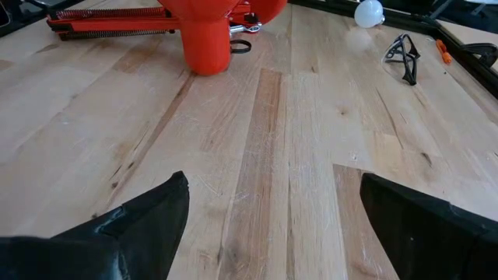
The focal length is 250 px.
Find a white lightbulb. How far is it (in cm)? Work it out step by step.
Pixel: (369, 12)
Opposite edges: (354, 14), (382, 14)
Size in the image = 382 − 354 = 28 px
Physical size ≈ 5.8 cm
Distance from the camera = focal length × physical size ÷ size in the image = 250 × 5.8 ÷ 28 = 51.8 cm
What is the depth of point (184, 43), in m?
0.29
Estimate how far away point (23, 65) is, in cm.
27.5
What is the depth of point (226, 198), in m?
0.20
